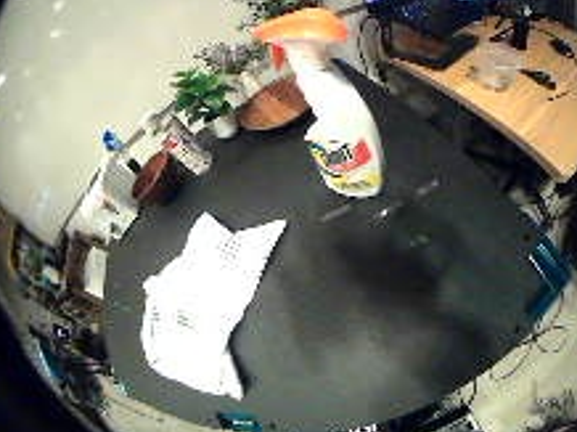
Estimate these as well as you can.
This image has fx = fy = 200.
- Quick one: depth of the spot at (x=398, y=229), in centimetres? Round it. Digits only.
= 27
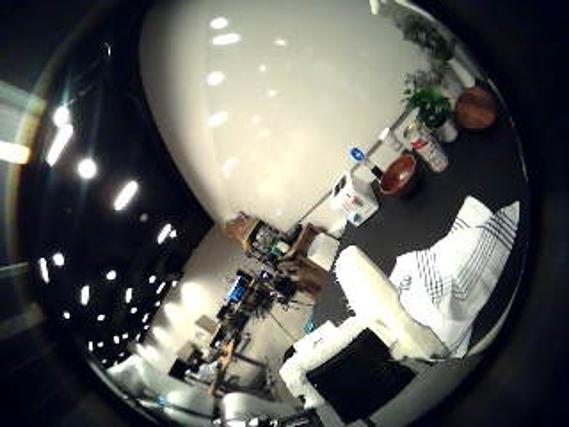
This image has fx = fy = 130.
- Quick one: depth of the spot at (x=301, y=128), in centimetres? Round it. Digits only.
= 76
